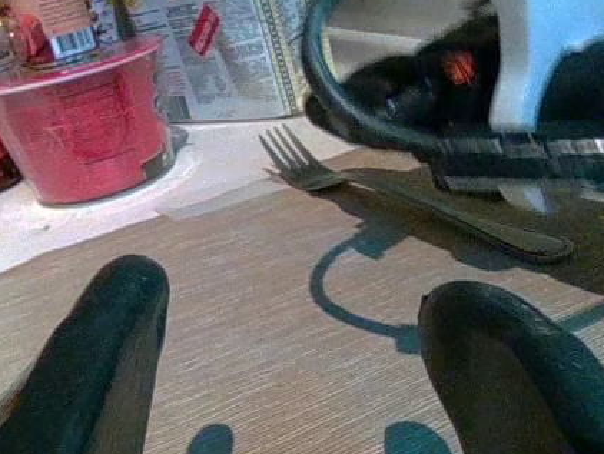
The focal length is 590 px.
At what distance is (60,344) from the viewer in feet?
0.230

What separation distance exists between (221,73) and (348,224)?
0.768ft

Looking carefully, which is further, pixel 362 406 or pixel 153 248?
pixel 153 248

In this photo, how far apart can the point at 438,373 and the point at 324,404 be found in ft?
0.266

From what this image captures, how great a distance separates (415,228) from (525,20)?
11.5 centimetres

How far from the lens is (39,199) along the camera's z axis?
1.284 ft

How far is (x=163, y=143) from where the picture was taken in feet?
1.308

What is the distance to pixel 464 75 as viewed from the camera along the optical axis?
195mm

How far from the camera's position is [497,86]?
0.601 ft

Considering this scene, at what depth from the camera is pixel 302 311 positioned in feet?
0.738

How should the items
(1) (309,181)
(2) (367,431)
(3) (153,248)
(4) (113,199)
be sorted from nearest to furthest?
(2) (367,431) → (3) (153,248) → (1) (309,181) → (4) (113,199)

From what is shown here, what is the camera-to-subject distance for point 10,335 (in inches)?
9.53

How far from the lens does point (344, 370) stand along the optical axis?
19.2 centimetres

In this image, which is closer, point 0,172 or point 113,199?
point 113,199

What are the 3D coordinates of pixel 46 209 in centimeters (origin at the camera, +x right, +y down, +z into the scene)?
(-17.6, -1.2, 38.4)

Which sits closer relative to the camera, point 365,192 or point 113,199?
point 365,192

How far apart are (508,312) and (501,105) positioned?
0.363 feet

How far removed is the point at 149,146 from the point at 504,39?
263mm

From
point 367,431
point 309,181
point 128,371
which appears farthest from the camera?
point 309,181

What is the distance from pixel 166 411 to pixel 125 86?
237 mm

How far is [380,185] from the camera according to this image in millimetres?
315

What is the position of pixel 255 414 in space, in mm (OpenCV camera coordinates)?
(-15, 59, 179)

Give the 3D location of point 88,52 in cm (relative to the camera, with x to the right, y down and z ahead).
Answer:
(-14.8, -12.0, 39.1)
